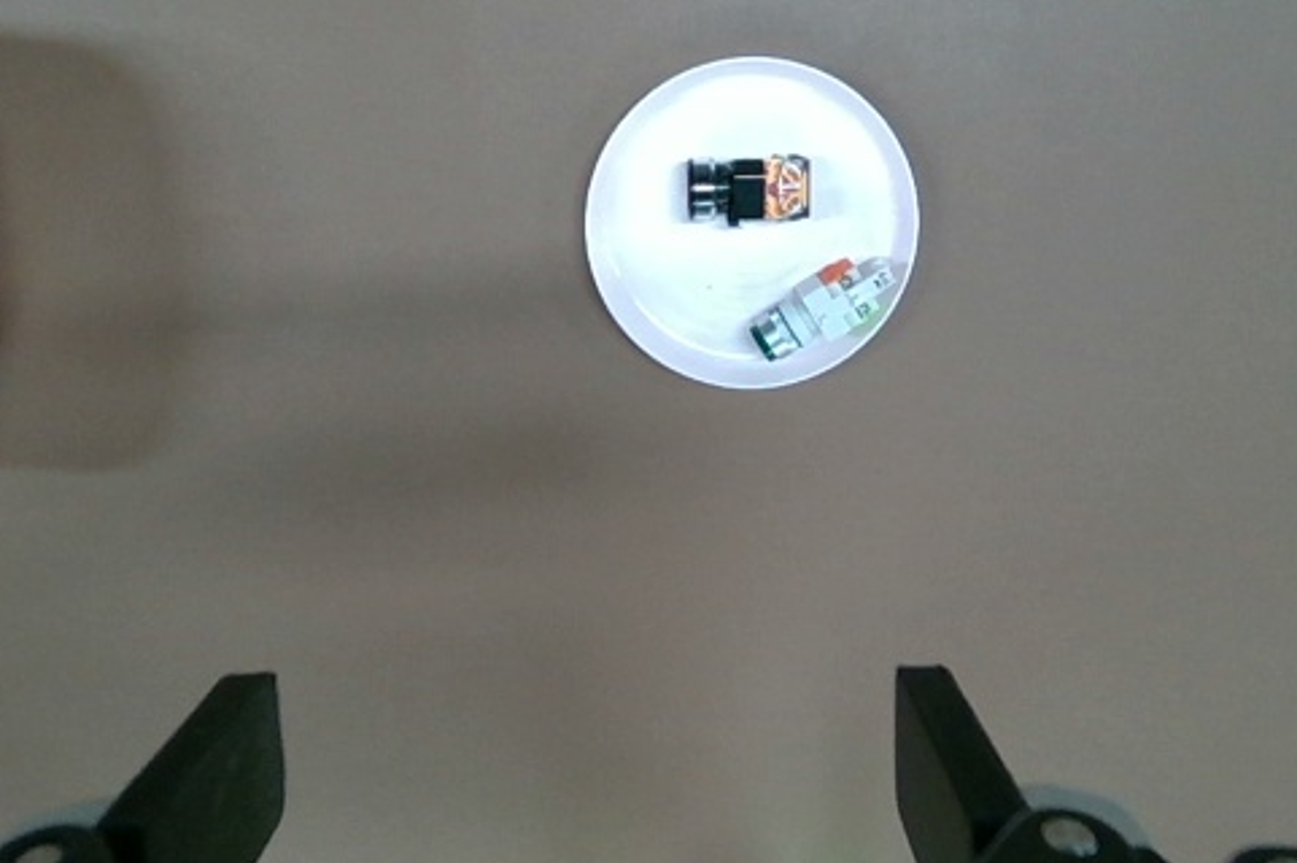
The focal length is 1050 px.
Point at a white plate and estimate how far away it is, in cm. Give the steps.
Pixel: (683, 284)
Opposite edges: (586, 222), (918, 222)
Apparent size = 918 - 586 = 332 px
Real size: about 18.5 cm
Distance from the camera = focal length * real size / apparent size = 1050 * 18.5 / 332 = 58.5 cm
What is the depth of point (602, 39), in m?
0.581
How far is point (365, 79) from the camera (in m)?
0.589
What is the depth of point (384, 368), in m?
0.618
